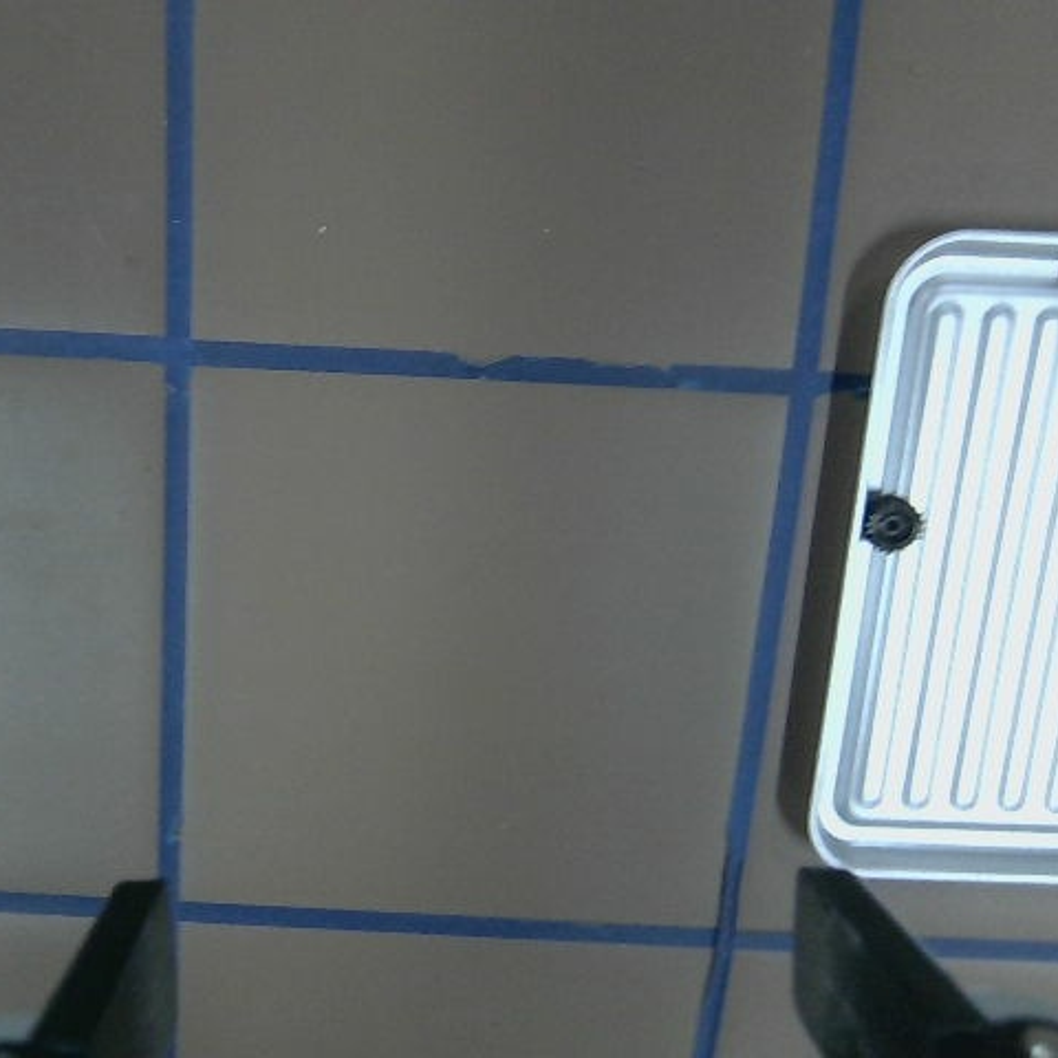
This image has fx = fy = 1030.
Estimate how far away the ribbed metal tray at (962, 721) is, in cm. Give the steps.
Real size: about 26.5 cm
Edges: (956, 234), (956, 876)
Size in the image = 876 - 234 = 642 px
Depth = focal length * real size / size in the image = 1030 * 26.5 / 642 = 42.5 cm
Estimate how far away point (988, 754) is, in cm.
42.7
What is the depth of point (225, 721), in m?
0.429
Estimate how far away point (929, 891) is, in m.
0.444
